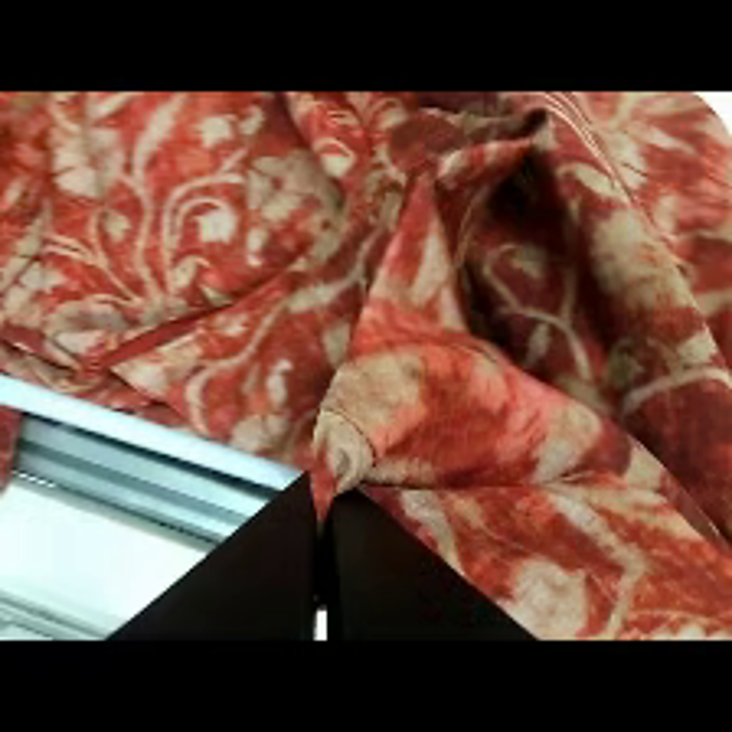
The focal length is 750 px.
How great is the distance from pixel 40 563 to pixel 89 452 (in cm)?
8.8

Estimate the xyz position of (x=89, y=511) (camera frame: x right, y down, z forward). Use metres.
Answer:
(-0.148, 0.070, 0.490)

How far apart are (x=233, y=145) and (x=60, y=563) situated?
29.2 cm

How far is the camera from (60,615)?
19.91 inches

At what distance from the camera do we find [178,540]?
1.561ft

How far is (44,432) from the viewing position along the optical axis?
48.8 centimetres

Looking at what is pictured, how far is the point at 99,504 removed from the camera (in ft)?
1.601

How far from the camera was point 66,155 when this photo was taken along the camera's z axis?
430mm

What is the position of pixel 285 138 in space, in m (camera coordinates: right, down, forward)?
(-0.017, -0.146, 0.413)

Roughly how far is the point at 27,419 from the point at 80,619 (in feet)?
0.454

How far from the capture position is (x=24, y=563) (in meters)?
0.505

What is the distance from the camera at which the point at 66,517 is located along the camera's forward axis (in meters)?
0.494

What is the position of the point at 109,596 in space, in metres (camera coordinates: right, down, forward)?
(-0.137, 0.127, 0.494)

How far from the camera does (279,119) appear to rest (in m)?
0.412

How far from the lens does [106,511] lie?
0.488 m
